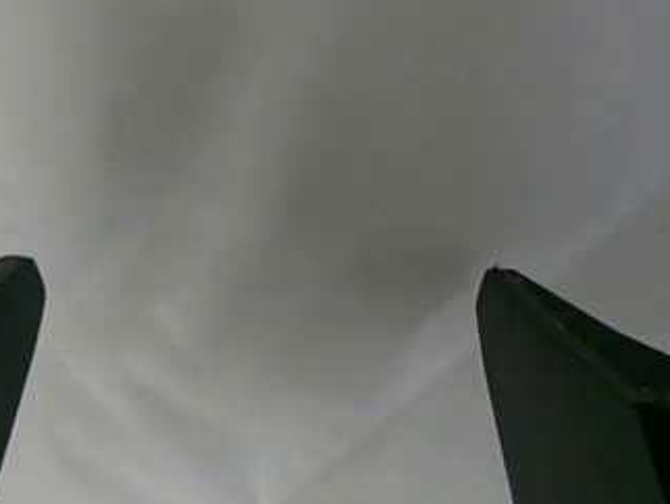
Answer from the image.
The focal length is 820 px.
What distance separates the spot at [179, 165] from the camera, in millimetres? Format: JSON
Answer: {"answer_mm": 168}
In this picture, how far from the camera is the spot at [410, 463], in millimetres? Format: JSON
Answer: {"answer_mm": 196}
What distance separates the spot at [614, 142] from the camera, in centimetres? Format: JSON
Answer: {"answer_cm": 15.7}
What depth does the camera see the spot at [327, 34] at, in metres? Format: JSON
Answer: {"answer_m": 0.153}
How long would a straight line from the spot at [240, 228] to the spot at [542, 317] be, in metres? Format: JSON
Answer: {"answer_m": 0.075}
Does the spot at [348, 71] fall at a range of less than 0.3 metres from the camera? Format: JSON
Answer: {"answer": true}
